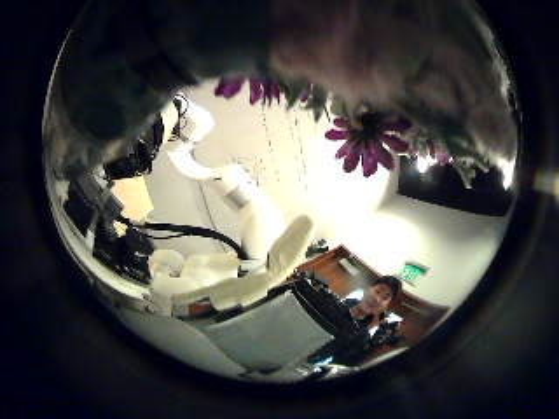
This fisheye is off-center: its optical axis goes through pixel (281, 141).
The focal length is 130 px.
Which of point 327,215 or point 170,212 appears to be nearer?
point 170,212

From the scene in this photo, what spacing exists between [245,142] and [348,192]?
1201mm

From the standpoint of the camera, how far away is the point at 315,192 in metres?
1.187

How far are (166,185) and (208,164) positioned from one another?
46.0 cm

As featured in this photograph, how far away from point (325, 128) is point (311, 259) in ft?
4.387

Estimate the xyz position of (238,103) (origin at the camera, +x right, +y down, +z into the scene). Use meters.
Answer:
(-0.352, -0.308, 1.032)

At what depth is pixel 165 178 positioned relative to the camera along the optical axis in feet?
2.829

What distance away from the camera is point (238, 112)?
1.033 metres

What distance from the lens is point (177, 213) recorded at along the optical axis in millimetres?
881

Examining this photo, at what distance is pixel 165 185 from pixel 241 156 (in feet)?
2.470

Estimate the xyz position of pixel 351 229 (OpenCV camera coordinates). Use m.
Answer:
(0.873, 1.092, 1.316)

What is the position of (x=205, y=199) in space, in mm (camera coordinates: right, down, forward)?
(-651, 500, 975)

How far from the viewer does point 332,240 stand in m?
1.227

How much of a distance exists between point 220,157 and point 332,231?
1.384 metres

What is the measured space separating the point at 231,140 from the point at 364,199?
1635 millimetres

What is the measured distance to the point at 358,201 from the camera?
135.2cm

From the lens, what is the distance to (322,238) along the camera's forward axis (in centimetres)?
118.9

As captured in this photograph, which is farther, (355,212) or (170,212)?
(355,212)

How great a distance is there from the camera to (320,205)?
47.19 inches

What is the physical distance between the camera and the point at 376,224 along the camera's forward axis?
1.268m
